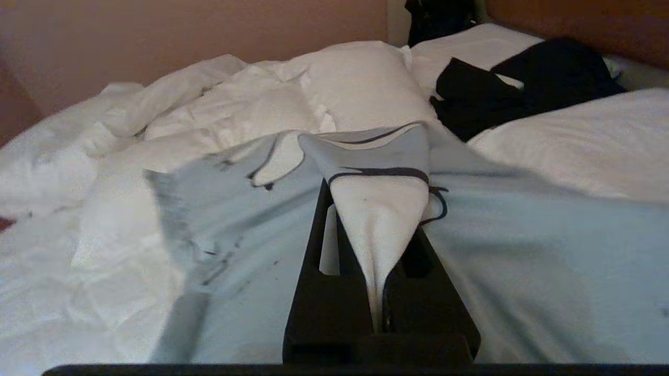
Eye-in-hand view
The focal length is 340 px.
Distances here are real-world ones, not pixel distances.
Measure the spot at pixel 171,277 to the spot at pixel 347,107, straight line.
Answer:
Approximately 59cm
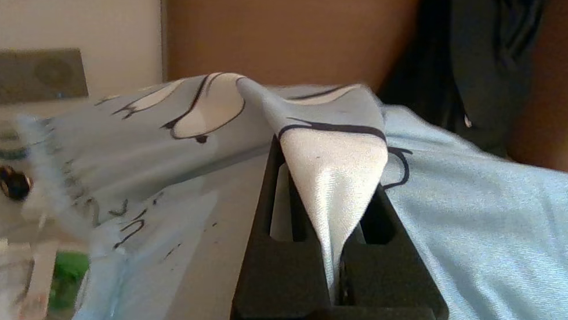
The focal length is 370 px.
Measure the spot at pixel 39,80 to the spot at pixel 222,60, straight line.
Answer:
Approximately 29cm
